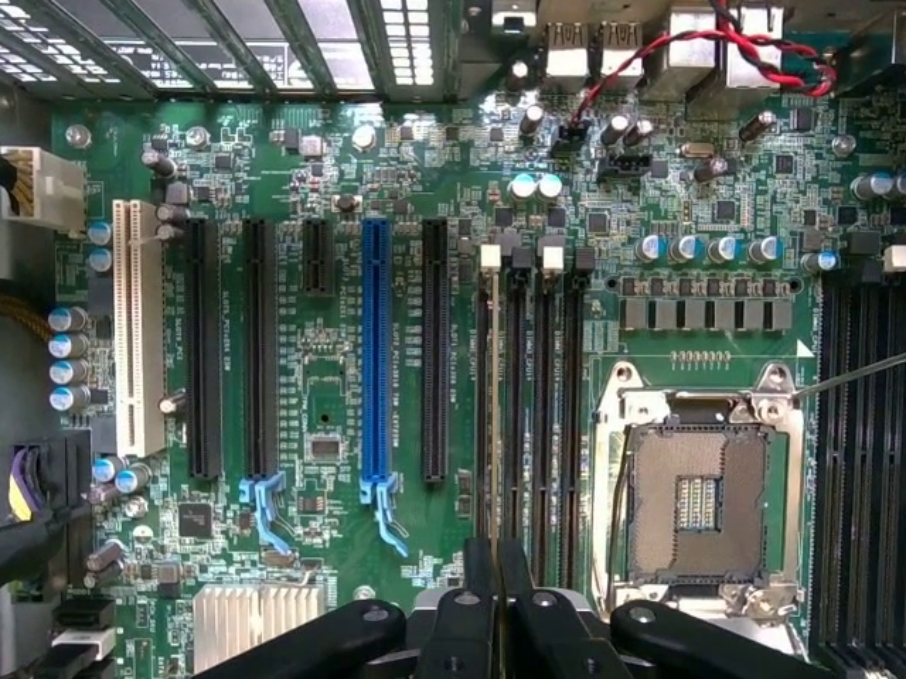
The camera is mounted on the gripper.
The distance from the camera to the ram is 20 cm.
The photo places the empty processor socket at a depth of 20 cm.
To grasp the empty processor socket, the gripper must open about 5 cm.
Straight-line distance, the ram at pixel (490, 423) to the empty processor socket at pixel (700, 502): 8 cm.
